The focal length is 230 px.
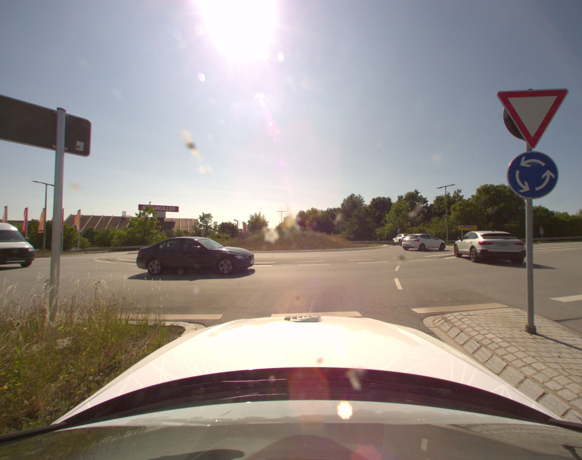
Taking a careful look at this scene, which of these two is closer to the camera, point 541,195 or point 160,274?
point 541,195

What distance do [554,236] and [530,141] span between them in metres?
62.7

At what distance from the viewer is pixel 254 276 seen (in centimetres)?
811

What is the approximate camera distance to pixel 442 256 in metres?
13.5

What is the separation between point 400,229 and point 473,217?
1287 centimetres

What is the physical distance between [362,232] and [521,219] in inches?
1233

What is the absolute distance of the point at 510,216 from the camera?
159ft

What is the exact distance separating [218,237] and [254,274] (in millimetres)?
58305

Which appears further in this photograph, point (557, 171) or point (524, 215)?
point (524, 215)

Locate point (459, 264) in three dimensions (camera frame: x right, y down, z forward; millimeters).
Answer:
(7690, 1541, 10031)

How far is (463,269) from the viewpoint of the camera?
8.55 meters

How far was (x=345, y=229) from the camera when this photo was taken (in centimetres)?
6638

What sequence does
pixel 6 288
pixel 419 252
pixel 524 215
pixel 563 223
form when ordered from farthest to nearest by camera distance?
pixel 524 215 → pixel 563 223 → pixel 419 252 → pixel 6 288

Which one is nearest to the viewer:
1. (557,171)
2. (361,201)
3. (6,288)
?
(557,171)

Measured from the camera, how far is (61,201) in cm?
300

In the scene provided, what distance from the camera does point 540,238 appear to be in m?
38.2

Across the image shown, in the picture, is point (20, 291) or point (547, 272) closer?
point (20, 291)

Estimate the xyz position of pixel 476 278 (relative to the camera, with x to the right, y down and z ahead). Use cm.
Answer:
(583, 149, 692)

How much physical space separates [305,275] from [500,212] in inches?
2404

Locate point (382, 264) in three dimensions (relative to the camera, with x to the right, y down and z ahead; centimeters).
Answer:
(421, 157, 1025)

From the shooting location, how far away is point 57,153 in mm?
2929

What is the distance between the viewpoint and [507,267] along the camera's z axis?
29.7ft

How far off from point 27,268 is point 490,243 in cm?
2347
